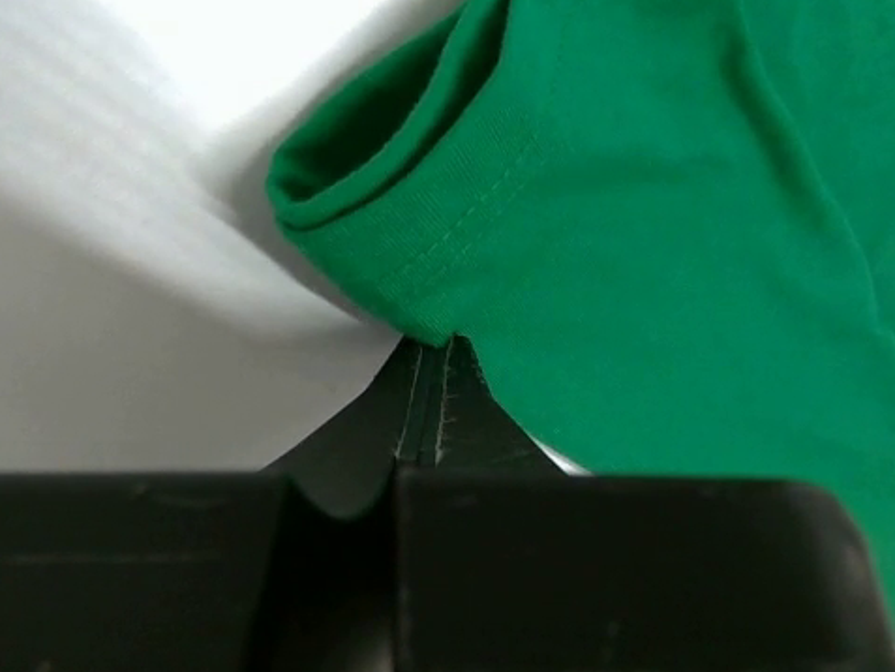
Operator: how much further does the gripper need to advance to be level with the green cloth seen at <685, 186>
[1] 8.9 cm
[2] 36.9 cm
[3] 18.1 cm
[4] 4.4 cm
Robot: 4
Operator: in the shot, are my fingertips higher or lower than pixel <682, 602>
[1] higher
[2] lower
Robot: 1
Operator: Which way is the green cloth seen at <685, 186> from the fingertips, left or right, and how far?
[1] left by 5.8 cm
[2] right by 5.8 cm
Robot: 2
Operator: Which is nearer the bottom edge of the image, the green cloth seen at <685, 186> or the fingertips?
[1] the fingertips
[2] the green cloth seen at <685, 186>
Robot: 1
